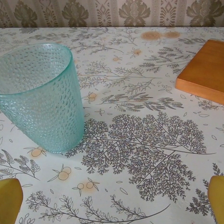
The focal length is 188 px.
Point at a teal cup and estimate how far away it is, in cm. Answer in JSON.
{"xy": [35, 96], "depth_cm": 13.4}
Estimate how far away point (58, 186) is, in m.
0.184
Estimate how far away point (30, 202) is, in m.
0.176
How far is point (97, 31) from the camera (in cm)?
41.6
